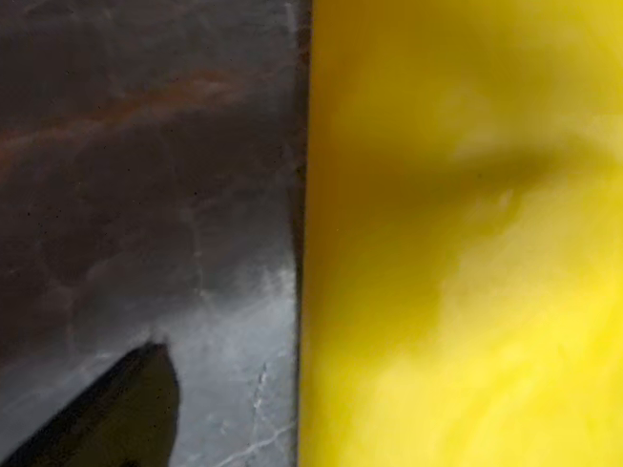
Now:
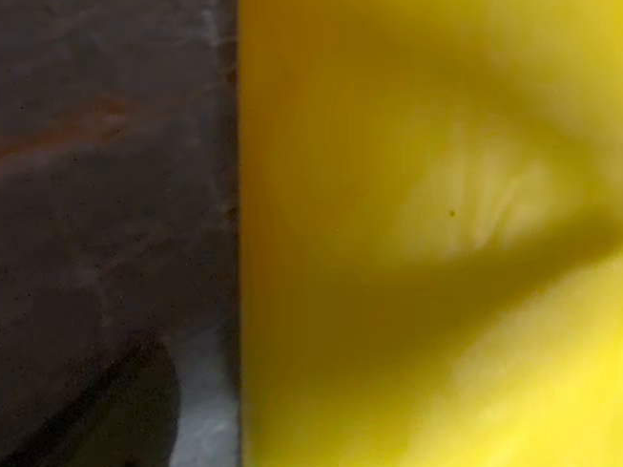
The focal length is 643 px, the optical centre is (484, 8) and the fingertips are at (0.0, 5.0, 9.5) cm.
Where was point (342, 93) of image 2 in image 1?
[392, 71]
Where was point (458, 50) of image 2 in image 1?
[487, 38]
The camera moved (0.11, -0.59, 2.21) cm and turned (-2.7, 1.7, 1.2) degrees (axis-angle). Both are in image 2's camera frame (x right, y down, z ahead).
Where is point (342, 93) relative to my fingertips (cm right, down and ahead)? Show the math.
Match in image 1: (392, 71)
Lens distortion: small
Corrected for the turn = (392, 71) rotated by (2.7, -1.7, -1.2) degrees = (374, 43)
Shift in y = 43 - 93 = -50 px
Pixels from centre = 43 - 8 = 35 px
Depth = (focal length * move down - pixels from centre * move ahead) / shift = (643 * (-0.59) - 35 * 2.21) / (-50) = (-379.37 - 77.35) / (-50) = -456.72 / (-50) = 9.1 cm
Right of the camera = (x - centre x) * depth / focal length = (342 - 484) * 9.1 / 643 = -2.0 cm
Down from the camera = (y - centre y) * depth / focal length = (93 - 8) * 9.1 / 643 = 1.2 cm
From the fingertips = (right, down, depth) - fingertips = (-2.0, 1.2, 9.1) - (0.0, 5.0, 9.5) = (-2.0, -3.8, -0.4) cm
Would closing now pinch that exact spot? no
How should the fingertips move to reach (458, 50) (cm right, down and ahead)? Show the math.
Match in image 1: (487, 38)
Lens distortion: small
Corrected for the turn = (487, 38) rotated by (2.7, -1.7, -1.2) degrees = (468, 8)
Shift in y = 8 - 50 = -42 px
Pixels from centre = 8 - 8 = 0 px
Depth = (focal length * move down - pixels from centre * move ahead) / shift = (643 * (-0.59) - 0 * 2.21) / (-42) = (-379.37 - 0) / (-42) = -379.37 / (-42) = 9.0 cm
Right of the camera = (x - centre x) * depth / focal length = (458 - 484) * 9.0 / 643 = -0.4 cm
Down from the camera = (y - centre y) * depth / focal length = (50 - 8) * 9.0 / 643 = 0.6 cm
From the fingertips = (right, down, depth) - fingertips = (-0.4, 0.6, 9.0) - (0.0, 5.0, 9.5) = (-0.4, -4.4, -0.5) cm
Would closing now pinch that exact spot? no
